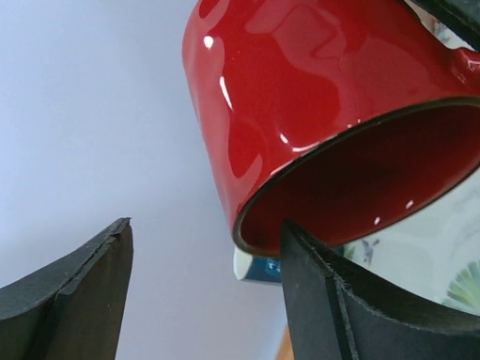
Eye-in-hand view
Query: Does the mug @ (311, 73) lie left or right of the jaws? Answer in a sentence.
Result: To reach the mug @ (311, 73), the hand has to go right.
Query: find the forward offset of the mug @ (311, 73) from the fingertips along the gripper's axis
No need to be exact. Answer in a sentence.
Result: To be level with the mug @ (311, 73), the gripper must still advance 1 centimetre.
